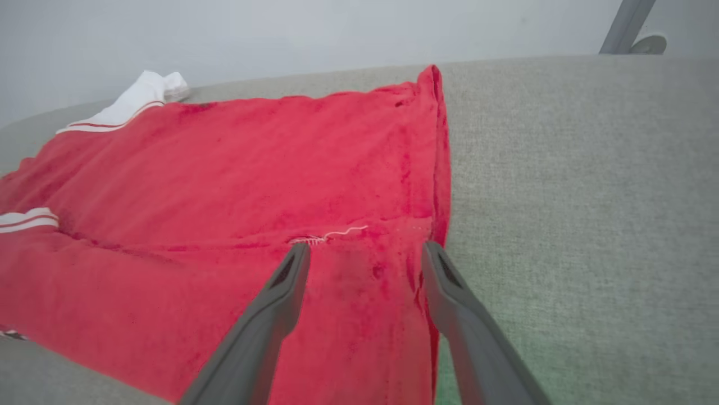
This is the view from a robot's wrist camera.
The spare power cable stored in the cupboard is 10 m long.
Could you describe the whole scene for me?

A red cloth garment with white striped trim lies spread on a grey surface, with two dark gripper fingers reaching over it from the bottom. Behind the surface is a plain pale background, and part of a grey pole shows at the top right.

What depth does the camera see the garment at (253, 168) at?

0.21 meters

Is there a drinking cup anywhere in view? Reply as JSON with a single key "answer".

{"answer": "no"}

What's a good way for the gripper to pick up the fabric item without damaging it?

Pinch a fold gently, avoiding the loose thread.

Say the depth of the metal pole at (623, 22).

0.32 meters

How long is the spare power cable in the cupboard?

10 m

